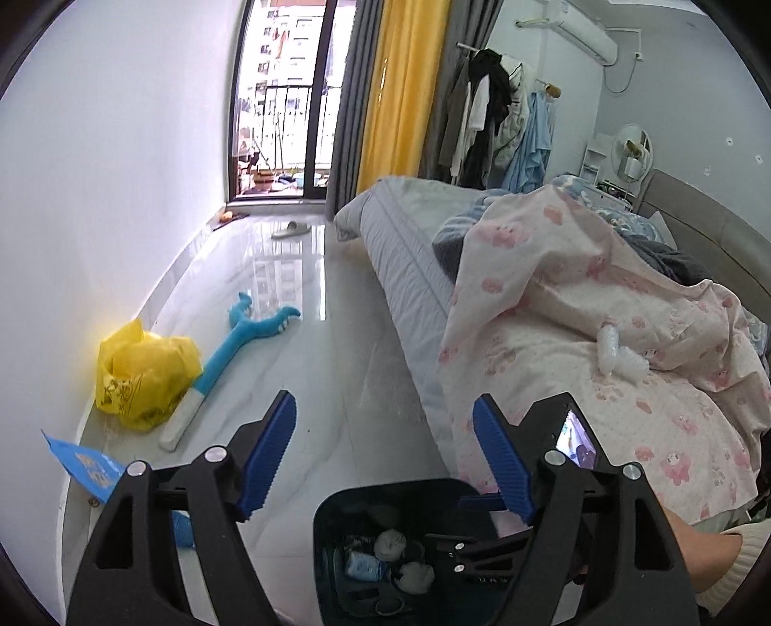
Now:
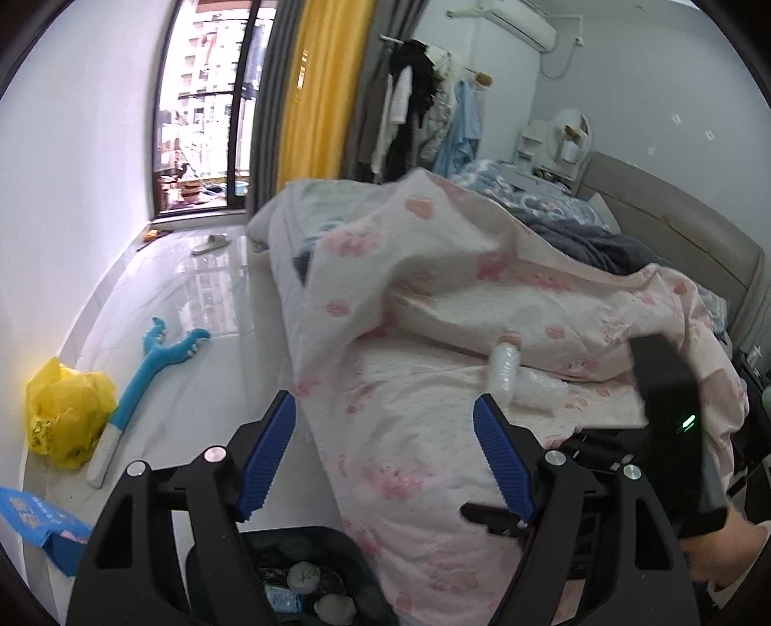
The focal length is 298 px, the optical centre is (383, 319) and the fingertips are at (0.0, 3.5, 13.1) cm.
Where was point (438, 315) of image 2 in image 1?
[564, 299]
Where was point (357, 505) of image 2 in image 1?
[480, 460]
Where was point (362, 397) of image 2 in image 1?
[503, 361]
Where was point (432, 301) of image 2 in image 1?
[557, 289]
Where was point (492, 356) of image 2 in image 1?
[599, 335]
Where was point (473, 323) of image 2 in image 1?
[586, 309]
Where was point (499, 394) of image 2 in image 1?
[607, 360]
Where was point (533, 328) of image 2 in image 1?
[624, 318]
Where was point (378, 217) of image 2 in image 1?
[520, 218]
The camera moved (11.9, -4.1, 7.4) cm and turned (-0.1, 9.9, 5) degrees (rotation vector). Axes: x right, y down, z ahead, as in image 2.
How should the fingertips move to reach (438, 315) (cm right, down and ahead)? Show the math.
Match in image 1: (564, 299)
Lens distortion: too large to triangulate
Depth ≈ 31.1 cm
Right of the camera = (x − centre x) × depth ÷ focal length = (438 − 383) × 31.1 ÷ 298 = 5.7 cm
Down from the camera = (y − centre y) × depth ÷ focal length = (315 − 319) × 31.1 ÷ 298 = -0.4 cm
Offset = (right, down, depth) − fingertips = (5.7, -0.4, 31.1) − (0.0, 3.5, 13.1) = (5.7, -3.9, 18.0) cm
If I closed now, would that point be between the fingertips? no
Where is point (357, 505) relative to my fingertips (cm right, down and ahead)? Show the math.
Match in image 1: (480, 460)
Lens distortion: too large to triangulate
Depth ≈ 29.0 cm
Right of the camera ≈ -3.0 cm
Down from the camera ≈ 21.3 cm
Offset = (right, down, depth) − fingertips = (-3.0, 21.3, 29.0) − (0.0, 3.5, 13.1) = (-3.0, 17.8, 15.9) cm
If I closed now, would that point be between the fingertips? no
